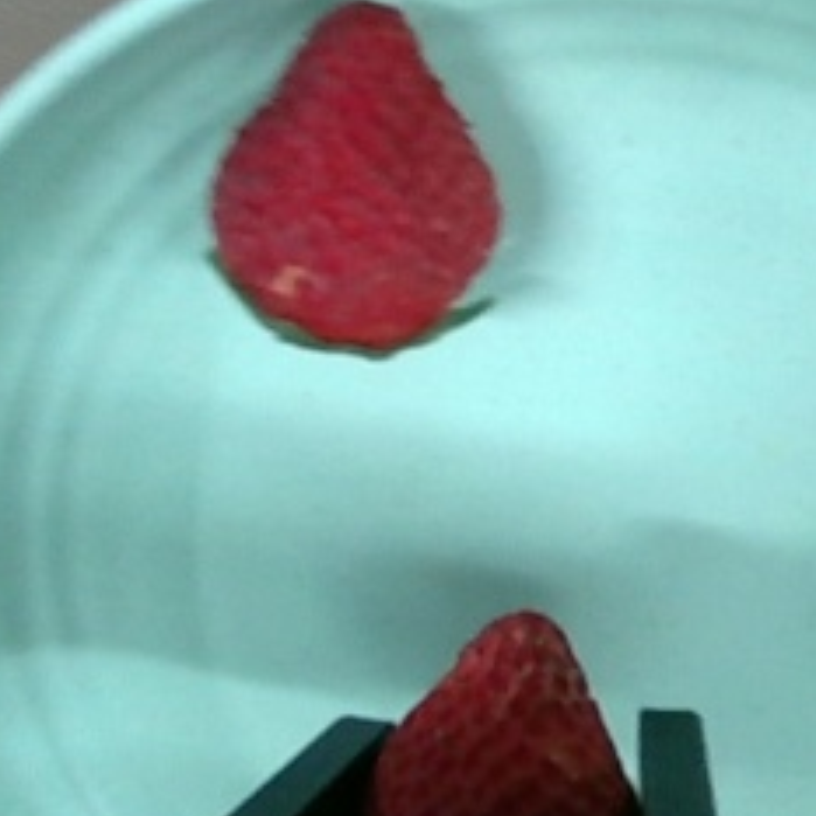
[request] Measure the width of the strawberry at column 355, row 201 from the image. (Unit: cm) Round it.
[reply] 3
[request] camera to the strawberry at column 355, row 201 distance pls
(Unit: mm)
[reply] 138
